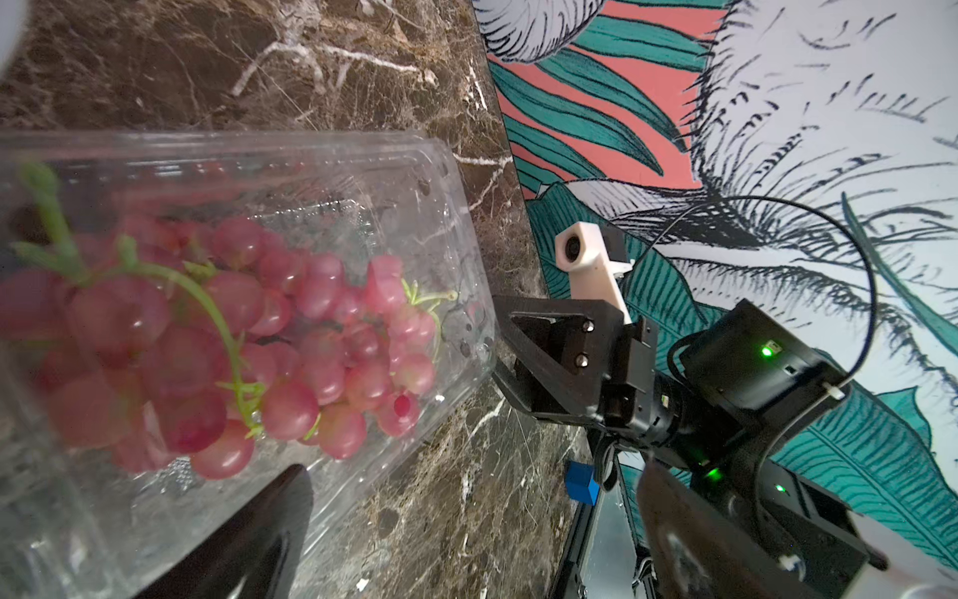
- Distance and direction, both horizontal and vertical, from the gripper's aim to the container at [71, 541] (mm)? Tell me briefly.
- That's 136 mm left and 35 mm down.
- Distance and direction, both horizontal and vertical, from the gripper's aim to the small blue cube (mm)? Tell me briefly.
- That's 133 mm right and 293 mm down.
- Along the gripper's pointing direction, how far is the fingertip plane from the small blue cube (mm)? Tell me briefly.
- The small blue cube: 201 mm.
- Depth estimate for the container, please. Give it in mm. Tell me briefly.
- About 114 mm from the camera.
